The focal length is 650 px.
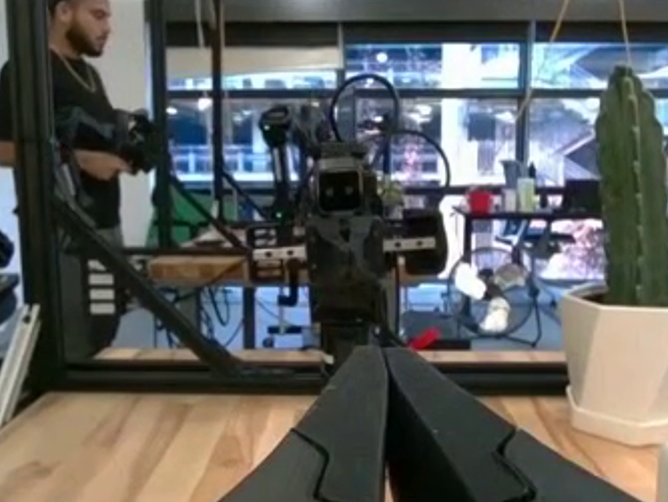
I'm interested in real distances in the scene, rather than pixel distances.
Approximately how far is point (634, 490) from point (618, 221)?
258 mm

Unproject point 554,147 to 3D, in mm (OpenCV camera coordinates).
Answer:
(1550, -723, 4618)

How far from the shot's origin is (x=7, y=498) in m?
0.527

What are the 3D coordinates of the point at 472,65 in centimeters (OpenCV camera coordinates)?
(96.9, -129.5, 461.9)

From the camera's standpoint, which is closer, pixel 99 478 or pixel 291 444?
pixel 291 444

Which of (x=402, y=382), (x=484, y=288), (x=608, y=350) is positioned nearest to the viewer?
(x=402, y=382)

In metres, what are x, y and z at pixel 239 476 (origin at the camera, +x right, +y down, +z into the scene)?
(-0.083, 0.198, 0.568)

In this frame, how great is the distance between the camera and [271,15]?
4.708 metres

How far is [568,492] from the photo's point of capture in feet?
0.198

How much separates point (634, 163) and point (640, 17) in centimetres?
452.2

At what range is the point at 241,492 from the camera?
0.061 meters

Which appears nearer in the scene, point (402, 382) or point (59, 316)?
point (402, 382)

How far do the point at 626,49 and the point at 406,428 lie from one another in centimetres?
505.8

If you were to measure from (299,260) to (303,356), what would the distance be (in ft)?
1.006

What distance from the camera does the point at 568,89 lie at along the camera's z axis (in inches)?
180.22

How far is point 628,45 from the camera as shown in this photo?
4521mm

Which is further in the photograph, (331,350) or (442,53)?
(442,53)

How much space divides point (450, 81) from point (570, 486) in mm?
4804

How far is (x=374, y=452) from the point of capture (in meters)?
0.069

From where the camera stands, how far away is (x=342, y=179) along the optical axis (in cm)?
60.5

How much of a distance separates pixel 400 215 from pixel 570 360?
24.6cm

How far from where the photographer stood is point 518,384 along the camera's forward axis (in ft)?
2.551

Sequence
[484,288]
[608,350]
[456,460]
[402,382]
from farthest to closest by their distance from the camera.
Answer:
[484,288]
[608,350]
[402,382]
[456,460]
